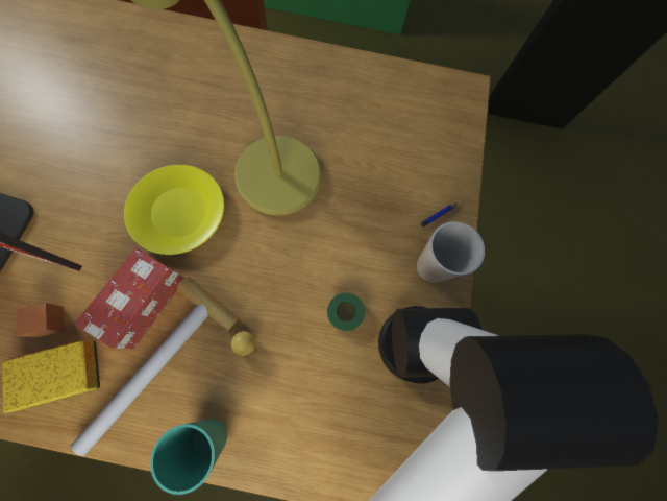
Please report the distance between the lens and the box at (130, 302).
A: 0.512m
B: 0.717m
A

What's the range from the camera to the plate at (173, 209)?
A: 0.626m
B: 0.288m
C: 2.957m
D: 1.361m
A

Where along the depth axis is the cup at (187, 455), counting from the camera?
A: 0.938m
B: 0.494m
B

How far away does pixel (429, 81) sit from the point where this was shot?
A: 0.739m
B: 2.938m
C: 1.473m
A

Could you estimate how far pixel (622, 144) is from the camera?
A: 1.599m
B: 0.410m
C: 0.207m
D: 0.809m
A

